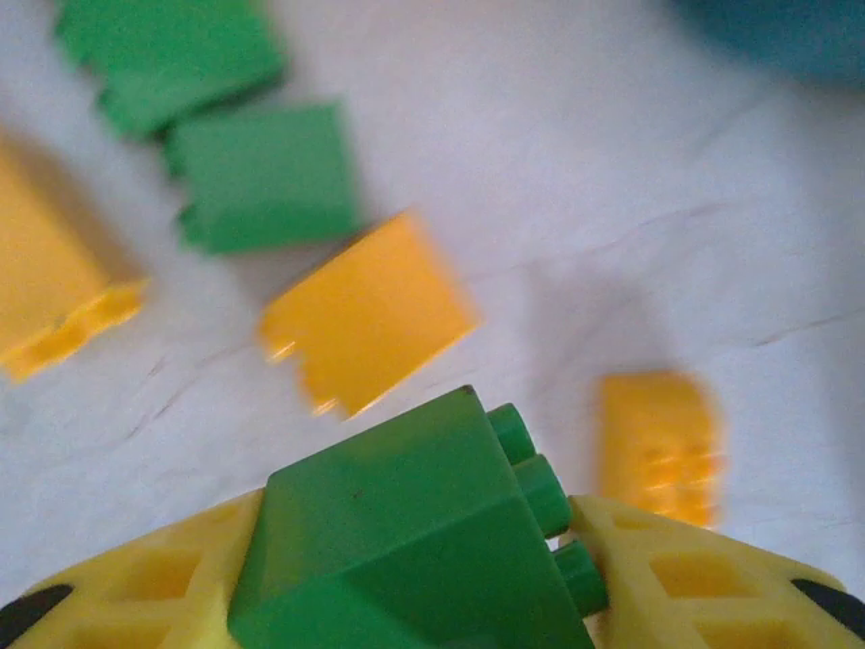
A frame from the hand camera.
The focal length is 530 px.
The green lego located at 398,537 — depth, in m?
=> about 0.067m
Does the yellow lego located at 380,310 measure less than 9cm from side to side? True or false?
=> true
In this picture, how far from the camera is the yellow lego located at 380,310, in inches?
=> about 4.6in
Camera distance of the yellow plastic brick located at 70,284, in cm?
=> about 10.1cm
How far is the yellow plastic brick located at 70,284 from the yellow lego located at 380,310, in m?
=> about 0.061m
